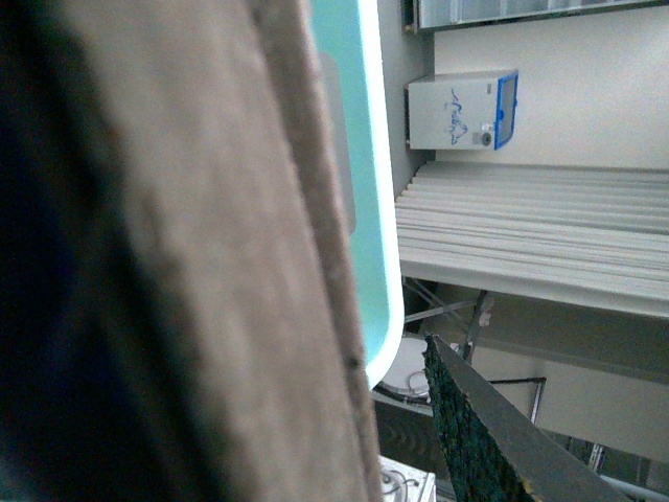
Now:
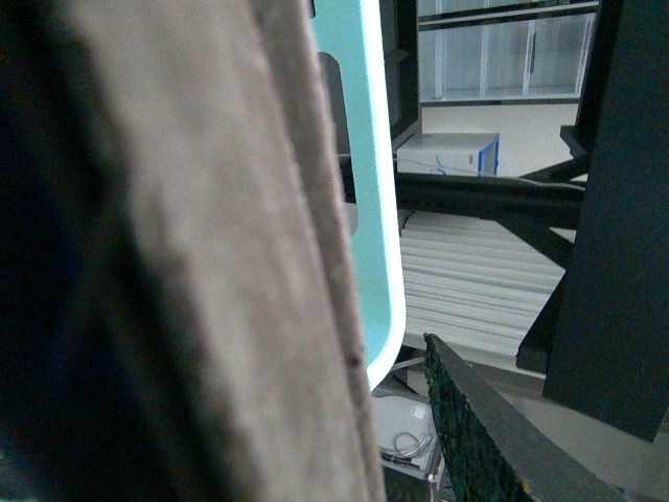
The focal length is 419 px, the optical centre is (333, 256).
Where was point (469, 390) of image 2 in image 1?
on the gripper
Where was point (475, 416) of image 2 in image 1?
on the gripper
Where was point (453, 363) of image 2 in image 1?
on the gripper
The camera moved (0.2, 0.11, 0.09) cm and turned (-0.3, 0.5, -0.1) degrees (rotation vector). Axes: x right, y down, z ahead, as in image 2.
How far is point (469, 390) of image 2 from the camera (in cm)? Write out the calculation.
Match in image 1: it moves with the camera, so can't triangulate
Depth ≈ 7.9 cm
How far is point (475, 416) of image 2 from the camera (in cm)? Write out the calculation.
Match in image 1: it moves with the camera, so can't triangulate
Depth ≈ 7.4 cm
